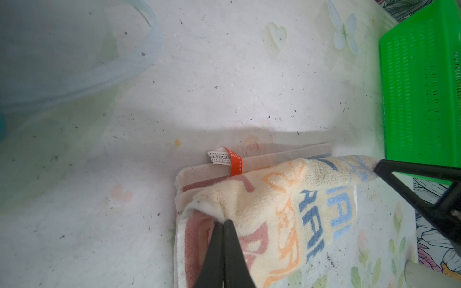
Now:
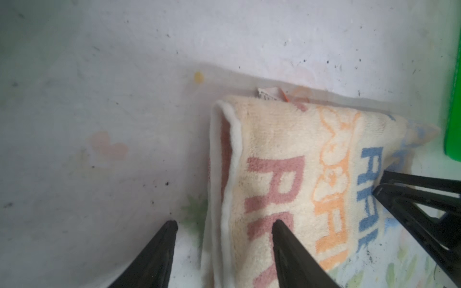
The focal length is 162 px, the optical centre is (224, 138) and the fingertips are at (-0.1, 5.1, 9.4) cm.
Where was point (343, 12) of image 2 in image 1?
[277, 83]
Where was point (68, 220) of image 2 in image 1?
[95, 244]
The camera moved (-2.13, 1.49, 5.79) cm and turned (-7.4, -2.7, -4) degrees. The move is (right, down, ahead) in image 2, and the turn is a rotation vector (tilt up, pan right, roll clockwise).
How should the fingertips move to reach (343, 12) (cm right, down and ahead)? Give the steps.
In image 1: (277, 83)
Lens distortion: small
Corrected for the turn = (277, 83) rotated by (7.4, 2.7, 4) degrees = (293, 62)
Shift in x = 293 - 343 = -50 px
Pixels from centre = 293 - 224 = 69 px
Depth = (focal length * move right - pixels from centre * move ahead) / shift = (162 * (-2.13) - 69 * 5.79) / (-50) = (-345.06 - 399.51) / (-50) = -744.57 / (-50) = 14.9 cm
Right of the camera ≈ 11.0 cm
Down from the camera ≈ -10.9 cm
Offset = (right, down, depth) - fingertips = (11.0, -10.9, 14.9) - (-0.1, 5.1, 9.4) = (11.1, -16.0, 5.5) cm
Between the fingers? no
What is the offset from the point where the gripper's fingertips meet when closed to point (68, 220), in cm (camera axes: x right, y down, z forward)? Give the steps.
In image 1: (95, 244)
Lens distortion: small
Corrected for the turn = (95, 244) rotated by (7.4, 2.7, 4) degrees = (109, 206)
Shift in x = 109 - 68 = 41 px
Pixels from centre = 109 - 224 = -115 px
Depth = (focal length * move right - pixels from centre * move ahead) / shift = (162 * (-2.13) - (-115) * 5.79) / 41 = (-345.06 - (-665.85)) / 41 = 320.79 / 41 = 7.8 cm
Right of the camera ≈ -7.5 cm
Down from the camera ≈ 3.7 cm
Offset = (right, down, depth) - fingertips = (-7.5, 3.7, 7.8) - (-0.1, 5.1, 9.4) = (-7.4, -1.4, -1.6) cm
Between the fingers? no
